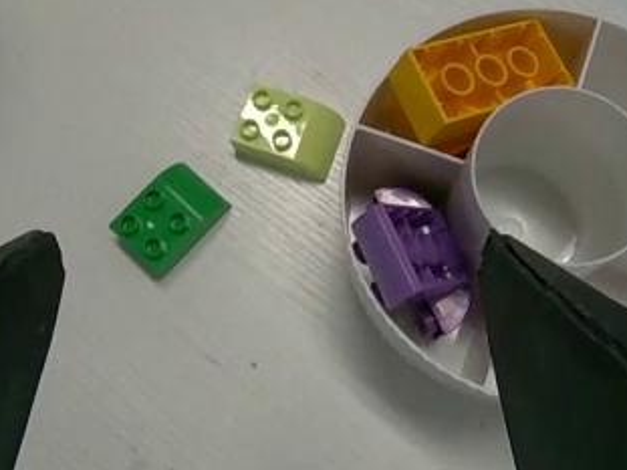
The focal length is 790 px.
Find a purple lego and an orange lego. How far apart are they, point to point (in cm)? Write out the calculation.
Purple lego: pixel (408, 245), depth ≈ 27.2 cm
Orange lego: pixel (448, 81), depth ≈ 29.6 cm
Gap in the image plane ≈ 6.2 cm
Depth gap = 29.6 - 27.2 = 2.4 cm
Total distance = √(gap in the image plane² + depth gap²) = √(6.2² + 2.4²) = 6.6 cm
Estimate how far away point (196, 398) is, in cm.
35.9
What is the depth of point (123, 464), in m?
0.352
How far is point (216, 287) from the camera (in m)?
0.373
